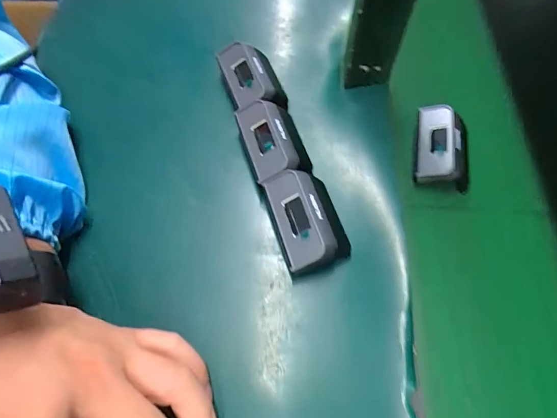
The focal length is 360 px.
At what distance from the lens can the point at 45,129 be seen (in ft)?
0.910

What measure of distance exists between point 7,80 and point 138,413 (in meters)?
0.250

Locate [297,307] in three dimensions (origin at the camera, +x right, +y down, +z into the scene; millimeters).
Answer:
(14, 69, 250)

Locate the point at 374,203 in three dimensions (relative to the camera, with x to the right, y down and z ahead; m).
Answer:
(0.077, -0.005, 0.286)

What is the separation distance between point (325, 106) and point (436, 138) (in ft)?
0.347

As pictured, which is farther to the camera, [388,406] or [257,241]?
[257,241]

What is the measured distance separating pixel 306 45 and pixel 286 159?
187 mm

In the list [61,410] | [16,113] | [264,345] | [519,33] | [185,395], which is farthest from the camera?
[519,33]

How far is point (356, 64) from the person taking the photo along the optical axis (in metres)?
0.312

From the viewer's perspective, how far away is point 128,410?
0.600 feet

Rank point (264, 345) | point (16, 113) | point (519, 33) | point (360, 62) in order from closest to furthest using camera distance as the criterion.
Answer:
point (264, 345) < point (16, 113) < point (360, 62) < point (519, 33)

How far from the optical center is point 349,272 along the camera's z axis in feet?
0.856

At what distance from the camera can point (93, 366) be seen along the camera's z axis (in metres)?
0.189

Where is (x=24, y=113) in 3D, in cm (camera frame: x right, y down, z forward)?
(-17.7, -6.6, 27.0)

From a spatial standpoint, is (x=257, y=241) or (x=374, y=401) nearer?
(x=374, y=401)

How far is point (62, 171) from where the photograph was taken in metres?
0.281

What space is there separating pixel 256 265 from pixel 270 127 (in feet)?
0.373

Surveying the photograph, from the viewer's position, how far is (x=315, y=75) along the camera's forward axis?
1.189 feet

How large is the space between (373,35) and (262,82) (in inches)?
3.96

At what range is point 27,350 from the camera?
0.611ft

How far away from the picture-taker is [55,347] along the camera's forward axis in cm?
19.0

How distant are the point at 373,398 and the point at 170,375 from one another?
123mm

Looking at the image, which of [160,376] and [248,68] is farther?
[248,68]
